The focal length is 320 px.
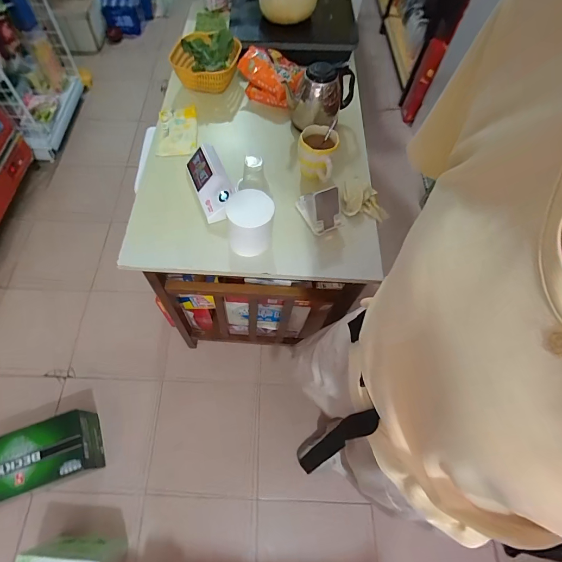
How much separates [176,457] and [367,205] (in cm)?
107.4

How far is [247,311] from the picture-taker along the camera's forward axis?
1105 mm

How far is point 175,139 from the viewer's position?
2.937ft

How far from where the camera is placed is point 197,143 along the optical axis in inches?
35.23

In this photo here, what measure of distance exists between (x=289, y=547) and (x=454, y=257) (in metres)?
1.266

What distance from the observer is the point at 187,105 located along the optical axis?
3.254ft

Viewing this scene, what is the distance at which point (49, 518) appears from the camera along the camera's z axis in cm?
102.4

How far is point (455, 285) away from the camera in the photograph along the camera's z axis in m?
0.243

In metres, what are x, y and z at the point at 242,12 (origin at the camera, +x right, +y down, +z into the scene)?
(-0.136, -0.874, 1.084)

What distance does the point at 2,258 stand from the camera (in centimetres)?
154.0

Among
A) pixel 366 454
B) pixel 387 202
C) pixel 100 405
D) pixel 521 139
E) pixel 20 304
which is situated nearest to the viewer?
pixel 521 139

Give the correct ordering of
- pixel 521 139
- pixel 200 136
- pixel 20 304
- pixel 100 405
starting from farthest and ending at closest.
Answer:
pixel 20 304 > pixel 100 405 > pixel 200 136 > pixel 521 139

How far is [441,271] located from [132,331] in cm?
151.1

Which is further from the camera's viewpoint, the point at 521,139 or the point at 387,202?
the point at 387,202

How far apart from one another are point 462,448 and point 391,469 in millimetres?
247

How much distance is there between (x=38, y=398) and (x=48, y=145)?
1410 mm

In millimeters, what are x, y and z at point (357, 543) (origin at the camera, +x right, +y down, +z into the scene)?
(255, 913, 1097)

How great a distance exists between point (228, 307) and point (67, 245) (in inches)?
51.34

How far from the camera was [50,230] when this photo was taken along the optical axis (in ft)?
5.770

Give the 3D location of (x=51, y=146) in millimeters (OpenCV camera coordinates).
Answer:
(-1337, -774, 1766)

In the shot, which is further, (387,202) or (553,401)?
(387,202)

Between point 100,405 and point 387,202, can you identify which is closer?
point 100,405

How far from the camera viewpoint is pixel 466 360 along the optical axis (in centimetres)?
23.2
